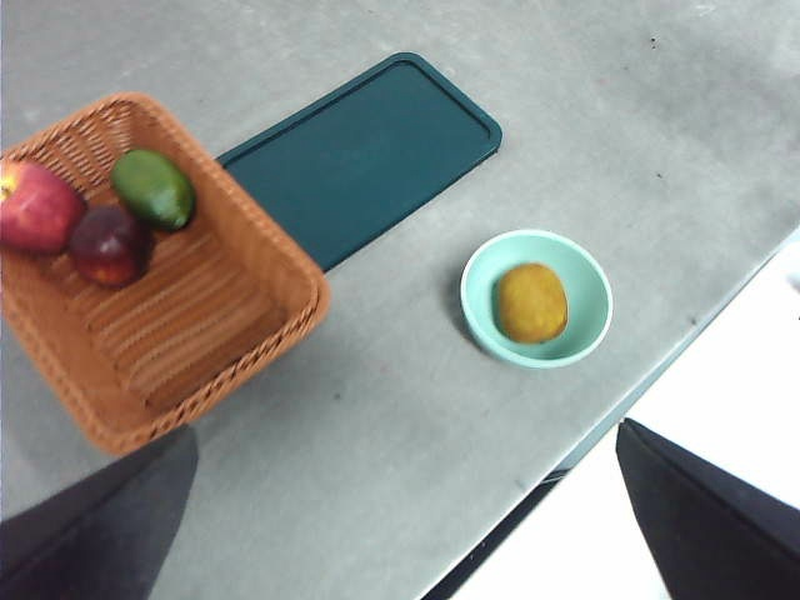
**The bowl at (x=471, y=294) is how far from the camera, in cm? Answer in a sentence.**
The camera sees the bowl at (x=471, y=294) at a depth of 48.7 cm.

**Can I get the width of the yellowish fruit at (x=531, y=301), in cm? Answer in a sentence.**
The yellowish fruit at (x=531, y=301) measures 5.8 cm across.

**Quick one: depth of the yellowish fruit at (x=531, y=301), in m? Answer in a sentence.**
The yellowish fruit at (x=531, y=301) appears at a camera distance of 0.460 m.

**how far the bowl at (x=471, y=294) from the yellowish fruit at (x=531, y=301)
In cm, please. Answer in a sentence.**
Between the bowl at (x=471, y=294) and the yellowish fruit at (x=531, y=301), the distance is 5.3 cm.

